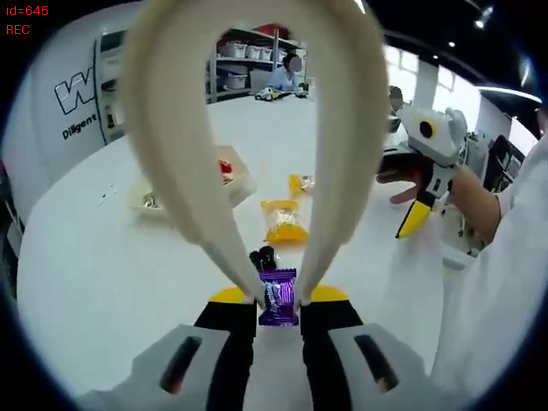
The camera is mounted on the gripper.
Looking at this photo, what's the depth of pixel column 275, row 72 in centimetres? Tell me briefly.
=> Close to 183 centimeters.
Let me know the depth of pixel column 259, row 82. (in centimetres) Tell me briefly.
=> 207 centimeters from the camera.
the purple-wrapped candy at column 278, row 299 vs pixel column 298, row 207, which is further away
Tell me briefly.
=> pixel column 298, row 207
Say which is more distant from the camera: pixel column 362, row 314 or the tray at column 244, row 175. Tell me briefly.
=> It would be the tray at column 244, row 175.
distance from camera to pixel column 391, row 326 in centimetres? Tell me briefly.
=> It's 12 centimeters away.
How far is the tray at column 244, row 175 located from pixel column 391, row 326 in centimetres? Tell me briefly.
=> Roughly 27 centimeters in a straight line.
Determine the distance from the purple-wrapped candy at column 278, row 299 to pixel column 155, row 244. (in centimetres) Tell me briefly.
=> Close to 18 centimeters.
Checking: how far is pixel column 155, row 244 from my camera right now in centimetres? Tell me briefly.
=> 19 centimeters.
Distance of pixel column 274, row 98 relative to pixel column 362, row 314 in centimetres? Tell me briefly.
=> Just about 117 centimeters.
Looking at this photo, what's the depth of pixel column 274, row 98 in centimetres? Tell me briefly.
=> 101 centimeters from the camera.
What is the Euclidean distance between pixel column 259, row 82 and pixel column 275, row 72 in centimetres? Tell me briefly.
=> The distance is about 32 centimeters.
